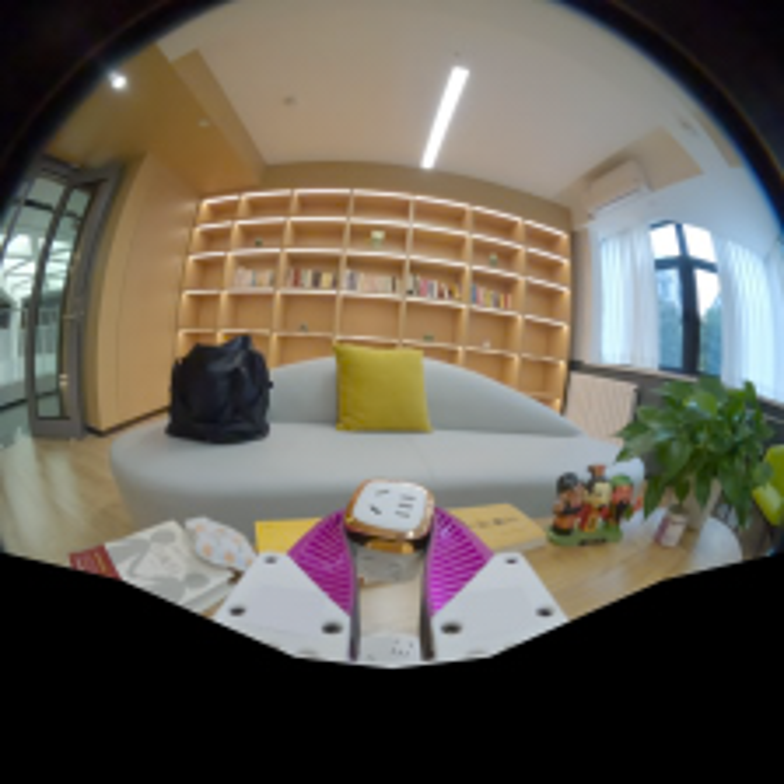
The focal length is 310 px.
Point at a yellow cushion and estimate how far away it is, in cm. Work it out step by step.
Location: (376, 386)
Edge pixels: (341, 386), (421, 386)
Size in the image = 421 - 341 = 80 px
Physical size ≈ 34.0 cm
Distance = focal length · physical size / size in the image = 310 · 34.0 / 80 = 131.8 cm
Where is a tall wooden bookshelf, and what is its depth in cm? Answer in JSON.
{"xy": [302, 271], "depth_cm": 260.5}
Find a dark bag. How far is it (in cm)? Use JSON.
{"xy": [218, 393], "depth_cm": 81.5}
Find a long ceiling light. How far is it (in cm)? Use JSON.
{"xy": [435, 138], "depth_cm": 149.0}
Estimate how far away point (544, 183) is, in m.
2.181
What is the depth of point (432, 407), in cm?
139.2
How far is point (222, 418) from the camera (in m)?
0.851
